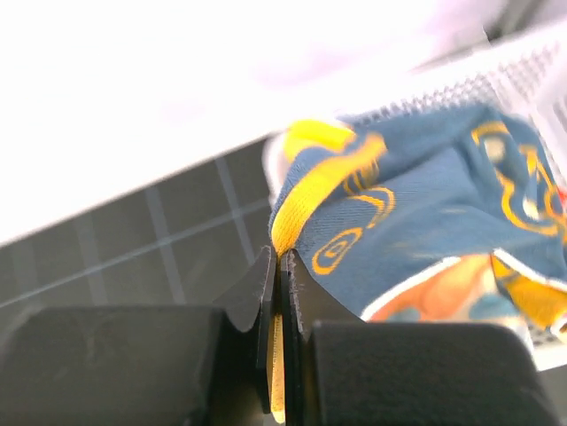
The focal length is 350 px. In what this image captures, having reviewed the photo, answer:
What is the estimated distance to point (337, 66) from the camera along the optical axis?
39.8 centimetres

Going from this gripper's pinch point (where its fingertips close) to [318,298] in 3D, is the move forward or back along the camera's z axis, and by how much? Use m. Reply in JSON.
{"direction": "back", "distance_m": 0.062}

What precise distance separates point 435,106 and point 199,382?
399 millimetres

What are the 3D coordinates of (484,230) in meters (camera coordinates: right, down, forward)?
(0.190, 0.017, 0.328)

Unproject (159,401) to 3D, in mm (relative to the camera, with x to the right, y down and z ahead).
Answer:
(-11, 17, 30)

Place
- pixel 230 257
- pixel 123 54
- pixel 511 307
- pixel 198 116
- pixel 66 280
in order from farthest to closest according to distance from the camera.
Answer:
pixel 66 280 → pixel 230 257 → pixel 198 116 → pixel 511 307 → pixel 123 54

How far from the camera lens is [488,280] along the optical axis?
341mm

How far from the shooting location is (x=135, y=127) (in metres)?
0.380

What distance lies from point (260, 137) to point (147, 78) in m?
0.174

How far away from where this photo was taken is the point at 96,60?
27.9cm

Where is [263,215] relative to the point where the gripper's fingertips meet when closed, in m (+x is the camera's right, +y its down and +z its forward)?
(-0.024, -0.015, 0.293)

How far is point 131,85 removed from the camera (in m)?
0.318

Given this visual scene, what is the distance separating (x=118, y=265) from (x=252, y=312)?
17.79 inches

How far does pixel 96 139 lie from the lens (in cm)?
37.7

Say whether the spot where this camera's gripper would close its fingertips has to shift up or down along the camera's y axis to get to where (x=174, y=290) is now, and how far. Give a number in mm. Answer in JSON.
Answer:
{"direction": "down", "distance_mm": 83}

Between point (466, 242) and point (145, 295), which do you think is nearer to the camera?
point (466, 242)

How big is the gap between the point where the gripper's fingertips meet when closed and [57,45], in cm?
24.2

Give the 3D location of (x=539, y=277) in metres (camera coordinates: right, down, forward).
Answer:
(0.235, 0.060, 0.317)

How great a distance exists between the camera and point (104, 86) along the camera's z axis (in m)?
0.309

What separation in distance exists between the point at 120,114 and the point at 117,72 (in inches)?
2.41

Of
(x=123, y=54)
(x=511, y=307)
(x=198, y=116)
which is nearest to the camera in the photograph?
(x=123, y=54)

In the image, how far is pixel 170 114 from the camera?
37.7cm

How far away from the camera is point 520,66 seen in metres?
0.347

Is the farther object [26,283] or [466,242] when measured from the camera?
[26,283]

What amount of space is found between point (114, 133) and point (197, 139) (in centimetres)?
10.1

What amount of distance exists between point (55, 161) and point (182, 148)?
14.4 centimetres

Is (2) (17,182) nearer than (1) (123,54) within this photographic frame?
No
